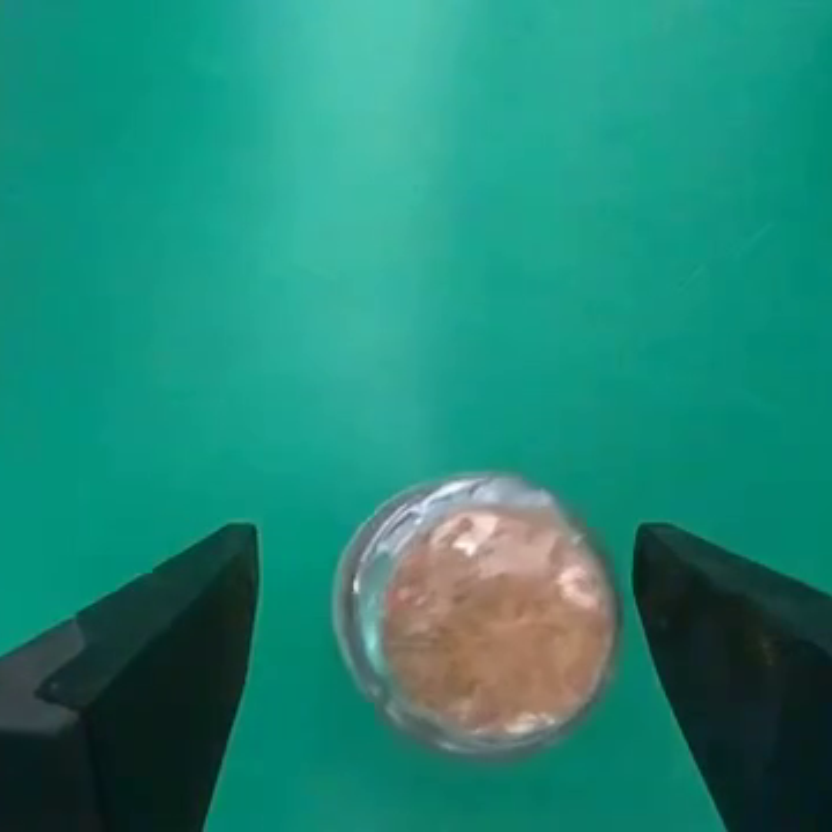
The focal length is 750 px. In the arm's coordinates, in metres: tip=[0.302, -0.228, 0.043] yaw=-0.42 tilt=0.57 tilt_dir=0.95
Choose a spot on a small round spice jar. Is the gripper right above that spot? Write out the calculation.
Small round spice jar: at (479, 613)
Where the gripper would land: (450, 553)
Gap right in the image ~ 0.001 m
Gap up in the image ~ -0.009 m
Image right, in the arm's axes = (cos(yaw), sin(yaw)) = (cos(-0.42), sin(-0.42)) = (0.913, -0.408)
Image up, in the arm's axes = (-sin(yaw), cos(yaw)) = (0.408, 0.913)
Move = gap right * image right + gap up * image up = 0.001 * (0.913, -0.408) + (-0.009) * (0.408, 0.913) = (-0.003, -0.009) m
New position = tip + move = (0.302, -0.228) + (-0.003, -0.009) = (0.299, -0.237) m
Distance to move = sqrt((-0.003)**2 + (-0.009)**2) = 0.009 m
Lined up (within 0.02 m)? 0.009 < 0.02, so yes
